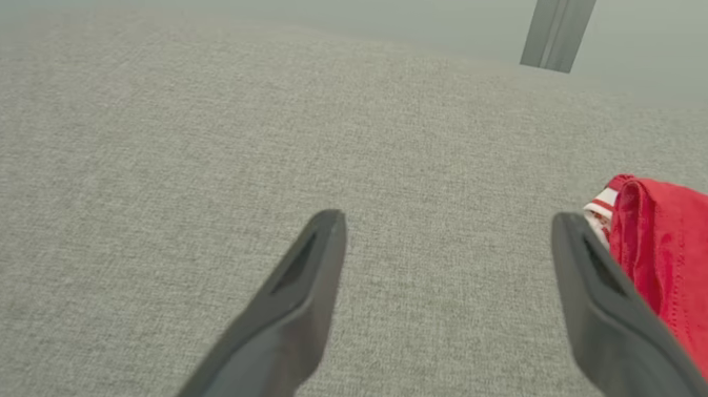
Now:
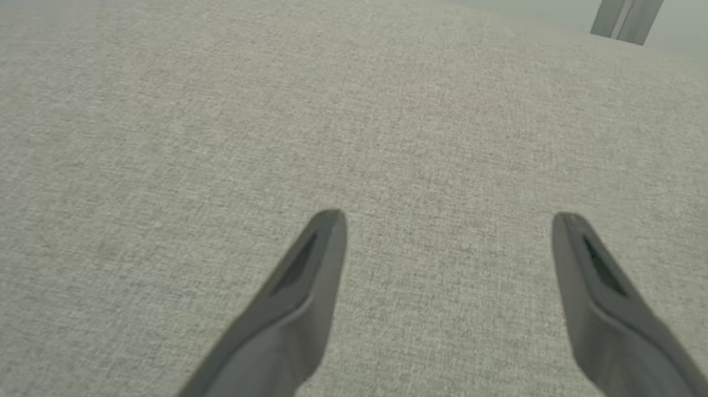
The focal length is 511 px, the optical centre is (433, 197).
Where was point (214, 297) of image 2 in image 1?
[124, 349]
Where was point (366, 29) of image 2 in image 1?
[287, 72]
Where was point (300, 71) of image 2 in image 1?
[219, 117]
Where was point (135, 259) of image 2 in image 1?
[45, 317]
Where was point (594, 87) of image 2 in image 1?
[508, 117]
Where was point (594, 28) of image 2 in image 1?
[523, 59]
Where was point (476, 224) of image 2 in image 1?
[387, 257]
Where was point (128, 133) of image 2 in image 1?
[41, 190]
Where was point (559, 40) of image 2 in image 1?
[477, 72]
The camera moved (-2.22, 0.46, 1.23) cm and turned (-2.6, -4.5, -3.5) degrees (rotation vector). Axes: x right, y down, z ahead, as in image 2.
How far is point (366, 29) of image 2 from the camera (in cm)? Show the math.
In image 1: (287, 72)
Lens distortion: small
With the camera's turn undone = (287, 72) rotated by (2.6, 4.5, 3.5) degrees = (336, 42)
Disparity in x = 336 − 366 = -30 px
Pixels from centre = 336 − 433 = -97 px
Depth = (focal length × move right − pixels from centre × move ahead) ÷ disparity = (511 × (-2.22) − (-97) × 1.23) ÷ (-30) = (-1134.42 − (-119.31)) ÷ (-30) = -1015.11 ÷ (-30) = 33.8 cm
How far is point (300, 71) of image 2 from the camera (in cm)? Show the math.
In image 1: (219, 117)
Lens distortion: small
With the camera's turn undone = (219, 117) rotated by (2.6, 4.5, 3.5) degrees = (269, 84)
Disparity in x = 269 − 300 = -31 px
Pixels from centre = 269 − 433 = -164 px
Depth = (focal length × move right − pixels from centre × move ahead) ÷ disparity = (511 × (-2.22) − (-164) × 1.23) ÷ (-31) = (-1134.42 − (-201.72)) ÷ (-31) = -932.7 ÷ (-31) = 30.1 cm
